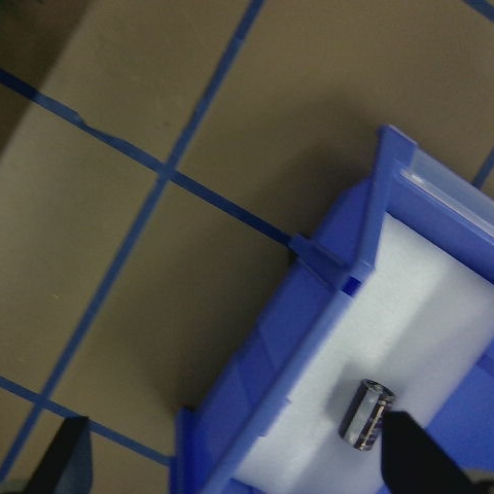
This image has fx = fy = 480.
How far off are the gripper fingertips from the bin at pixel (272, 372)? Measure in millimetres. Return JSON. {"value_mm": 156}
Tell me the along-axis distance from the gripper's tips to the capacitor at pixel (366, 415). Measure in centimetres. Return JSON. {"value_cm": 23.7}
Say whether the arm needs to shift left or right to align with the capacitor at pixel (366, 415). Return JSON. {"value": "right"}
